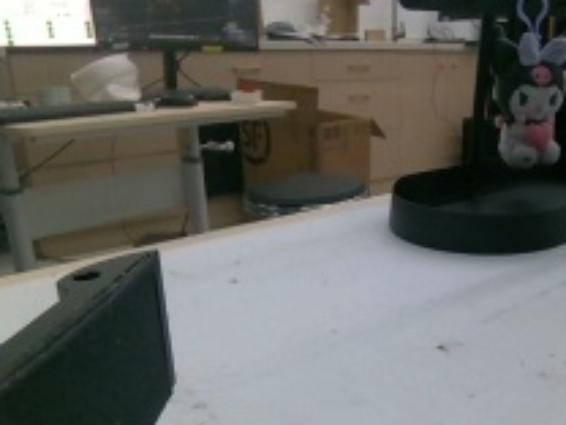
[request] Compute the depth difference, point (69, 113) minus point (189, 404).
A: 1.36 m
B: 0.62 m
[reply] A
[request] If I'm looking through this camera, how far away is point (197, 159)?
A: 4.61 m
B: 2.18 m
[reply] B
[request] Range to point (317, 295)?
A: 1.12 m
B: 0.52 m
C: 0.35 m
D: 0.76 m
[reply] C
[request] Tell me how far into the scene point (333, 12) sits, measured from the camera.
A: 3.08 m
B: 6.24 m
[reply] A
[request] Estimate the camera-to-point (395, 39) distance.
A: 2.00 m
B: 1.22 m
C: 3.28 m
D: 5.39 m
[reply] C
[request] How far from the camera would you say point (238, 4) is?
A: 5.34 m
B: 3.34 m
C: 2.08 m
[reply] C
